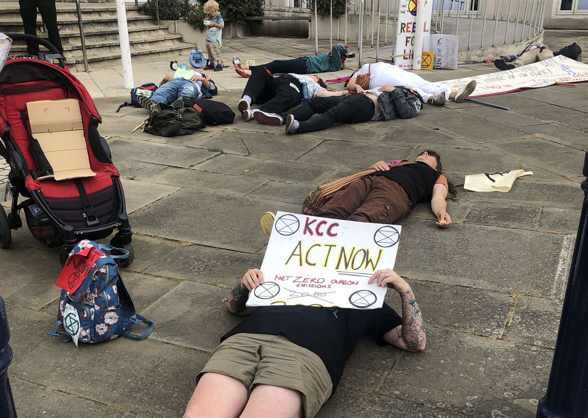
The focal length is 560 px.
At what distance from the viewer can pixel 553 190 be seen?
463 cm

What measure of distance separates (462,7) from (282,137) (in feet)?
35.9

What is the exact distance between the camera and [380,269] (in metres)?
2.71

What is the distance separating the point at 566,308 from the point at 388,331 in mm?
1078

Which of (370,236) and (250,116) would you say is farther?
(250,116)

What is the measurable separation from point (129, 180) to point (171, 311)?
242 cm

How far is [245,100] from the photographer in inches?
275

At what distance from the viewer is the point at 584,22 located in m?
17.8

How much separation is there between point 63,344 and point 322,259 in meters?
1.38

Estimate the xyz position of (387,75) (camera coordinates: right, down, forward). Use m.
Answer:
(1.24, -1.77, 7.47)

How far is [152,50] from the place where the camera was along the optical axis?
1175 centimetres

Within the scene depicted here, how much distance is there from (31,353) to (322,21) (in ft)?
41.1

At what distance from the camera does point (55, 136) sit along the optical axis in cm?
390

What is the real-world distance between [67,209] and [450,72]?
7.75 meters

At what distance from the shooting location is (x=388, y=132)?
21.2ft

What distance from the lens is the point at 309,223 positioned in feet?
9.75

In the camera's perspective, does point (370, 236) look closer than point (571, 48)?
Yes

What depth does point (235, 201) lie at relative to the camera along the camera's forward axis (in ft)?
15.2

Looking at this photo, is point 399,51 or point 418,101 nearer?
point 418,101

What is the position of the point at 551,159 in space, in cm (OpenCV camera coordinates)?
(246, -47, 536)

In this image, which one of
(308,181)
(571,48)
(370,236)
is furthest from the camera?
(571,48)

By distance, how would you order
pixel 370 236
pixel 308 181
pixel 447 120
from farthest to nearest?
1. pixel 447 120
2. pixel 308 181
3. pixel 370 236

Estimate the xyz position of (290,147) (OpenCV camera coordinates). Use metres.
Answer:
(-0.04, -0.67, 6.06)
